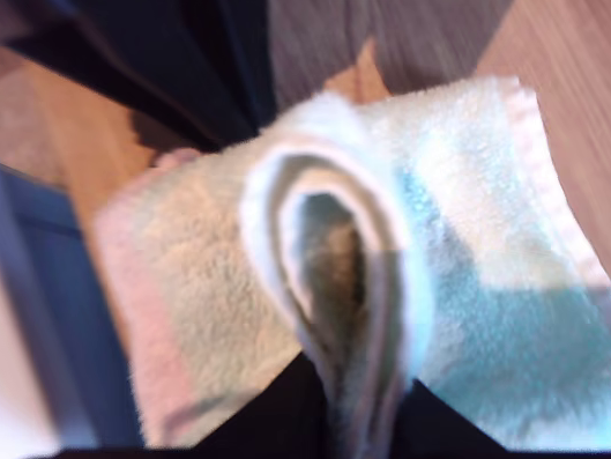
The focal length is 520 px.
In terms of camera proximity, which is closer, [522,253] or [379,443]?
[379,443]

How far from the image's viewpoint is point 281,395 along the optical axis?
0.094 metres

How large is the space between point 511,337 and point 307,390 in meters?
0.070

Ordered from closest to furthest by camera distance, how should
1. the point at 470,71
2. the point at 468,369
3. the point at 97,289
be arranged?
the point at 468,369
the point at 470,71
the point at 97,289

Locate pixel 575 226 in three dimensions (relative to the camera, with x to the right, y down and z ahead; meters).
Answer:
(0.074, -0.001, 0.140)

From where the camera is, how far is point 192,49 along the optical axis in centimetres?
12.6

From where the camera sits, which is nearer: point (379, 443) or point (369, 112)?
point (379, 443)

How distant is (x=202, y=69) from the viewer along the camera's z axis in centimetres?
12.9

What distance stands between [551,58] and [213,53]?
10.4 centimetres

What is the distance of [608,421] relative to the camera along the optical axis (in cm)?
12.7

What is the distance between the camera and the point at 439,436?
0.260 feet

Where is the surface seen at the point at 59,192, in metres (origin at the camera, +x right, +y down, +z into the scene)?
(-0.088, -0.013, 0.195)

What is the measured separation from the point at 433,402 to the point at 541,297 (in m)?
0.064

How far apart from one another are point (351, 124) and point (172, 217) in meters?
0.057

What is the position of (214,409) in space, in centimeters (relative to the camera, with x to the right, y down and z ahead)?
(-2.5, 4.9, 14.3)

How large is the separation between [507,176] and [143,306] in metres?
0.109

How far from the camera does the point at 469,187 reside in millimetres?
144

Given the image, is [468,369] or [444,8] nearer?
[468,369]

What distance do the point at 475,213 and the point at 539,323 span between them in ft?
0.112

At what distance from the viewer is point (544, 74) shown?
16.2 cm

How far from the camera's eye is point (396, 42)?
17.1cm

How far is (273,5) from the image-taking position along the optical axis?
17.9cm

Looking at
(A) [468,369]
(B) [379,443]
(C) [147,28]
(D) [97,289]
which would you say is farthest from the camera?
(D) [97,289]
